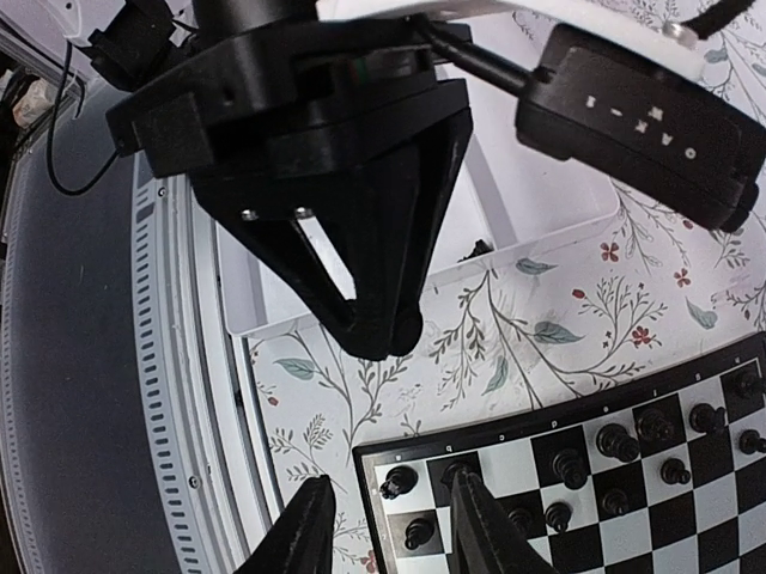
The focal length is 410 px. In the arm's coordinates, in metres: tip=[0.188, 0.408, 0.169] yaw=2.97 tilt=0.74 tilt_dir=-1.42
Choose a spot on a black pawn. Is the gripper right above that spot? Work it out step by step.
Black pawn: pixel (615, 443)
Going straight down, the gripper lands at: (458, 430)
Gap right in the picture ≈ 0.091 m
Gap up in the picture ≈ -0.013 m
Picture right, in the arm's axes = (cos(yaw), sin(yaw)) = (cos(2.97), sin(2.97)) = (-0.985, 0.171)
Picture up, in the arm's axes = (-sin(yaw), cos(yaw)) = (-0.171, -0.985)
Move = gap right × picture right + gap up × picture up = 0.091 × (-0.985, 0.171) + (-0.013) × (-0.171, -0.985) = (-0.087, 0.028) m
New position = tip + move = (0.188, 0.408) + (-0.087, 0.028) = (0.101, 0.436) m
Distance to move = √((-0.087)² + 0.028²) = 0.091 m
Lined up (within 0.02 m)? 0.091 ≥ 0.02, so no
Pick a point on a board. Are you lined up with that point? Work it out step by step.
Board: pixel (703, 525)
Going straight down, the gripper lands at: (458, 430)
Gap right in the picture ≈ 0.156 m
Gap up in the picture ≈ -0.079 m
Picture right, in the arm's axes = (cos(yaw), sin(yaw)) = (cos(2.97), sin(2.97)) = (-0.985, 0.171)
Picture up, in the arm's axes = (-sin(yaw), cos(yaw)) = (-0.171, -0.985)
Move = gap right × picture right + gap up × picture up = 0.156 × (-0.985, 0.171) + (-0.079) × (-0.171, -0.985) = (-0.140, 0.104) m
New position = tip + move = (0.188, 0.408) + (-0.140, 0.104) = (0.048, 0.512) m
Distance to move = √((-0.140)² + 0.104²) = 0.174 m
Lined up (within 0.02 m)? 0.174 ≥ 0.02, so no
